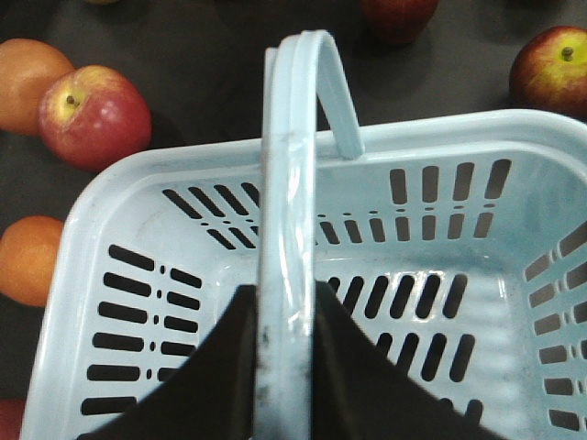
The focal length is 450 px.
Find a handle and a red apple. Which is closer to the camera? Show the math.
Handle: pixel (304, 68), depth: about 12.7 cm
Red apple: pixel (94, 115), depth: about 38.5 cm
Comparison: 12.7 < 38.5
Closer to the camera: handle
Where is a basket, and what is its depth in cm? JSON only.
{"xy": [445, 233], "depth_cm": 30.4}
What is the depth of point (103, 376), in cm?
26.4
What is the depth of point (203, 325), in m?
0.345
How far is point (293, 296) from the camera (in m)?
0.101
